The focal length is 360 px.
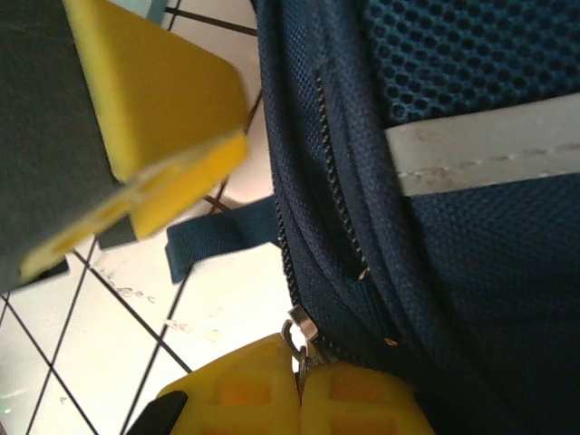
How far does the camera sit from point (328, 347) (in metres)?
0.077

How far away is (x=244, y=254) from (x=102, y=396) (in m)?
0.169

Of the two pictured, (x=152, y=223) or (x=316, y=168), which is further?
(x=152, y=223)

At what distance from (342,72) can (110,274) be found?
0.263 metres

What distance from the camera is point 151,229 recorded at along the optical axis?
15.2 centimetres

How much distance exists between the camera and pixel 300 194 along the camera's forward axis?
0.064 metres

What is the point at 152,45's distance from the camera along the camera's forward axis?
69 mm

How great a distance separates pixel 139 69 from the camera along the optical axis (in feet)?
0.215

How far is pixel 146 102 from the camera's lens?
6.6cm

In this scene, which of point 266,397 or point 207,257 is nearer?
point 266,397

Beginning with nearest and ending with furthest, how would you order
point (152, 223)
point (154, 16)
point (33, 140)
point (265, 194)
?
point (33, 140) < point (152, 223) < point (265, 194) < point (154, 16)

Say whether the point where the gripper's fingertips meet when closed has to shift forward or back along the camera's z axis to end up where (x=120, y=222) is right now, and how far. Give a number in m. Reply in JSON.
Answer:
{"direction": "forward", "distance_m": 0.059}

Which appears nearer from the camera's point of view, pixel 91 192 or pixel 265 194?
pixel 91 192

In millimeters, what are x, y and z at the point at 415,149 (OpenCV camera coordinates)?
(18, -10, 51)

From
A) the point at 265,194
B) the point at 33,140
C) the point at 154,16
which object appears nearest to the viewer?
the point at 33,140

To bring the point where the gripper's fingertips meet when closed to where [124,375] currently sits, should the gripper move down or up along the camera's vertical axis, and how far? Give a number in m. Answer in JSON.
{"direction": "down", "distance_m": 0.075}

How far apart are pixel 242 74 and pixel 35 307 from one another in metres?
0.282

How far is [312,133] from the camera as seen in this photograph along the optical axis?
0.063 meters

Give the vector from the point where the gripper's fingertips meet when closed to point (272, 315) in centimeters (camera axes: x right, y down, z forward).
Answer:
(-1.1, 1.6, 9.8)

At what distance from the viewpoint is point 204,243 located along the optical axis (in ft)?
0.674

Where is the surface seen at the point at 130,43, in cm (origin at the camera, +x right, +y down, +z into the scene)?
(-2.9, -3.3, 6.5)

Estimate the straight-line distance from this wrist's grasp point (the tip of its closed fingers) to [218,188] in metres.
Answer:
0.140

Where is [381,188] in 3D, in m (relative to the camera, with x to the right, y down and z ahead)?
(0.013, -0.005, 0.052)

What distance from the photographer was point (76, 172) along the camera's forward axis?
0.201 feet

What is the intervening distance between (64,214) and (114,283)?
0.738 feet

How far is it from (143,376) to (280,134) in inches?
9.24
